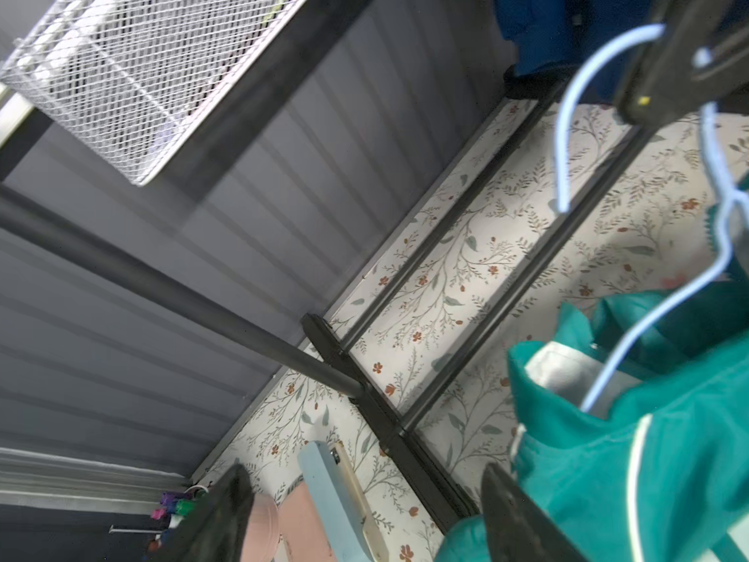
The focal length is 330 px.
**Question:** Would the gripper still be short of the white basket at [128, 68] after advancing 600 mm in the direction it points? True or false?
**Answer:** False.

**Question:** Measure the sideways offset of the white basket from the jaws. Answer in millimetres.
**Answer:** 188 to the left

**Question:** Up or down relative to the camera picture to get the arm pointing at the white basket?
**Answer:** up

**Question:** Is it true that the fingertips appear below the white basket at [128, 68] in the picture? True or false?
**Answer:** True.

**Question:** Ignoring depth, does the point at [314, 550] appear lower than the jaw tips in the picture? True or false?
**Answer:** True.

